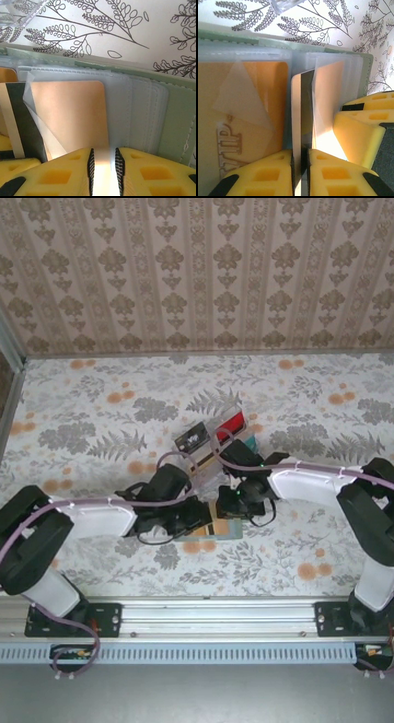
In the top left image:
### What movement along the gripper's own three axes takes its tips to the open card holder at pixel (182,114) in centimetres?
Right 3.1 cm / up 3.0 cm / back 0.8 cm.

